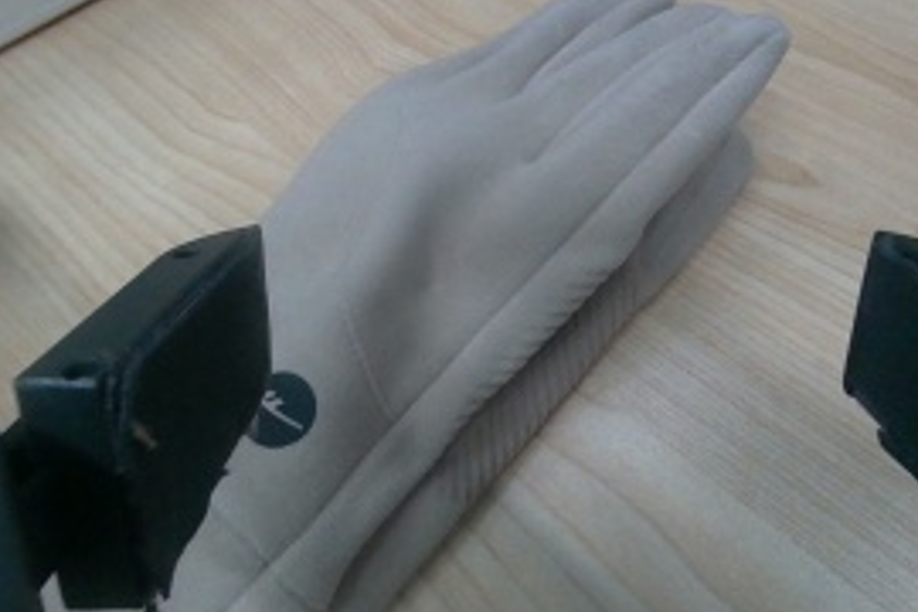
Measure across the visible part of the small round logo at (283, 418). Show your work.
Real size ≈ 1.4 cm
Endpoints: (272, 445), (300, 379)
Size in the image = sqrt((300 - 272)^2 + (445 - 379)^2) = 72 px
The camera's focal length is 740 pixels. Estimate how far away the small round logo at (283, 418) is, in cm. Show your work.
Depth = focal length * real size / size in the image = 740 * 1.4 / 72 = 14.4 cm
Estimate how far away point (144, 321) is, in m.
0.073
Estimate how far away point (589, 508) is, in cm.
16.4
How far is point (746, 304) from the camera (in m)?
0.192
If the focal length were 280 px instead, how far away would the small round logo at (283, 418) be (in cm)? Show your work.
Depth = focal length * real size / size in the image = 280 * 1.4 / 72 = 5.4 cm
